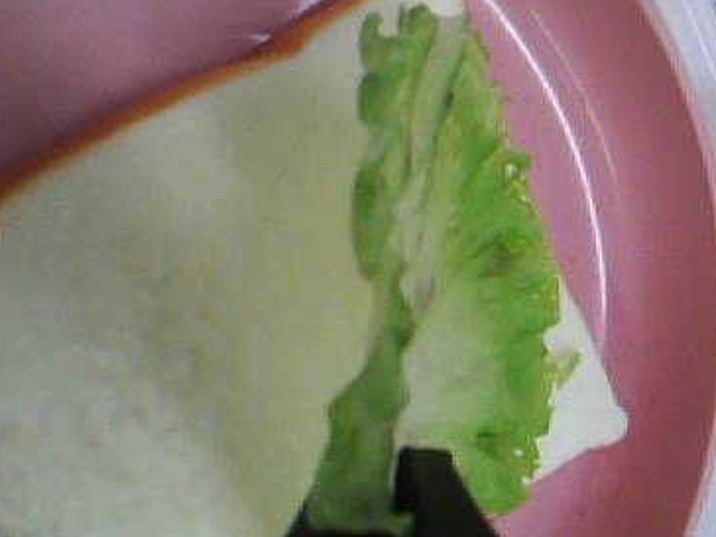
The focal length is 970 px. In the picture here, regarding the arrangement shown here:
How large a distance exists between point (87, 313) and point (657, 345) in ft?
0.420

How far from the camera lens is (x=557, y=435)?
0.653ft

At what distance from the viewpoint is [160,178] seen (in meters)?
0.157

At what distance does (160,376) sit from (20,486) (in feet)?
0.086

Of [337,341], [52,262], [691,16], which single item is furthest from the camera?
[691,16]

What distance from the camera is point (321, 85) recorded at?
172mm

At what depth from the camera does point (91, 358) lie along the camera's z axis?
6.02 inches

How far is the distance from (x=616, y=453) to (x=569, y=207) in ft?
0.186

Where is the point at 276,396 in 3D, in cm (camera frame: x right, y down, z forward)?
(-1.4, 2.2, 16.7)

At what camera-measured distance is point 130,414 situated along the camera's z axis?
0.511 ft

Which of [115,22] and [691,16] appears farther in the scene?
[691,16]

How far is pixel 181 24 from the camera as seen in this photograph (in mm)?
180

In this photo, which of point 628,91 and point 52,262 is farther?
point 628,91

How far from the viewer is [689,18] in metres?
0.247

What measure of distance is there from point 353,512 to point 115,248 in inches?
2.84

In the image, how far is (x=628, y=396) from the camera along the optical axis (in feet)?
0.721

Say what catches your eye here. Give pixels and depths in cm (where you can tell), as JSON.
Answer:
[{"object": "lettuce", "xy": [463, 270]}, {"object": "bread", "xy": [128, 388], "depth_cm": 15.5}]

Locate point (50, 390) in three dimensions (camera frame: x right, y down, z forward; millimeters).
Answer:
(-47, 19, 151)
